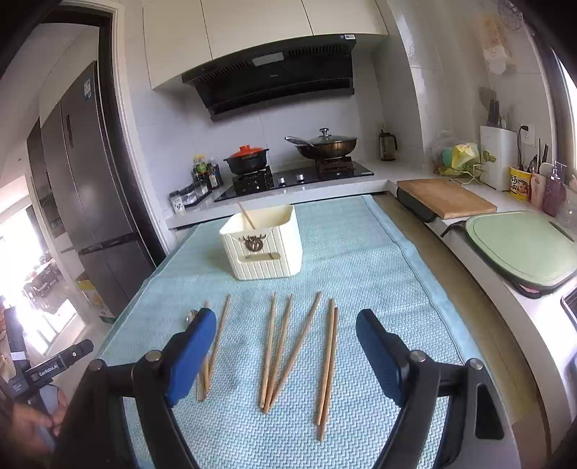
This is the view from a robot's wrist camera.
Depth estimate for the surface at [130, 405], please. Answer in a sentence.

The surface at [130, 405] sits about 241 mm away.

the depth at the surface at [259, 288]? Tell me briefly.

482 mm.

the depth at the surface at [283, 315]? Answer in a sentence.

It's about 392 mm away.

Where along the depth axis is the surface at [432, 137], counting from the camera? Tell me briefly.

Close to 746 mm.

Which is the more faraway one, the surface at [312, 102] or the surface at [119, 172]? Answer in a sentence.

I'd go with the surface at [312, 102].

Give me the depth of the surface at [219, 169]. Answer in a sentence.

The depth is 1395 mm.

